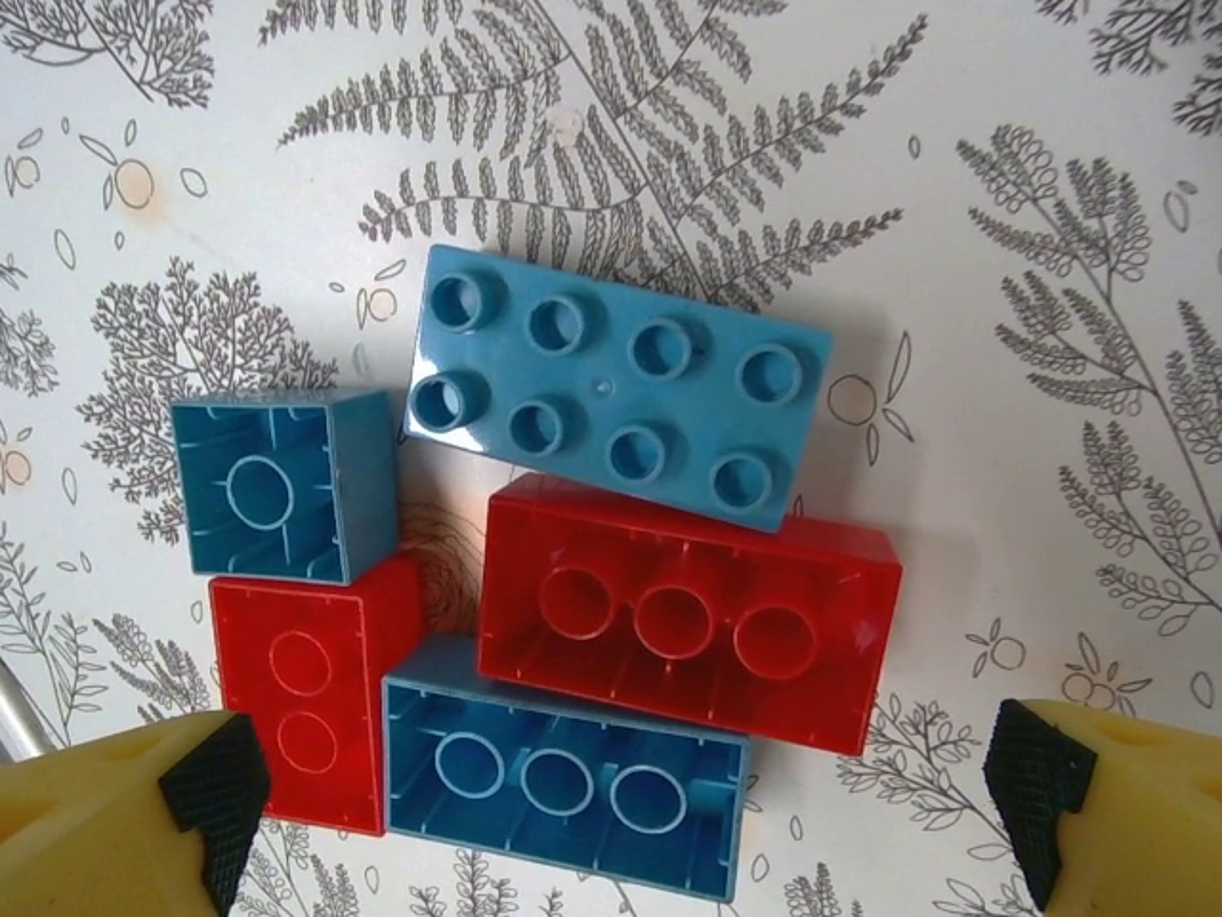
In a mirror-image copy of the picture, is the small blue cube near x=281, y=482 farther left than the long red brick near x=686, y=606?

no

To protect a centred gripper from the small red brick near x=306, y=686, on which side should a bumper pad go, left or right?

left

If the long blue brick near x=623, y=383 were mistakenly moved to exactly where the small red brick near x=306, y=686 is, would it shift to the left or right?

left

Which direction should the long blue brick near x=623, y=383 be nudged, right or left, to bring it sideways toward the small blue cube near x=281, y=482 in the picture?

left

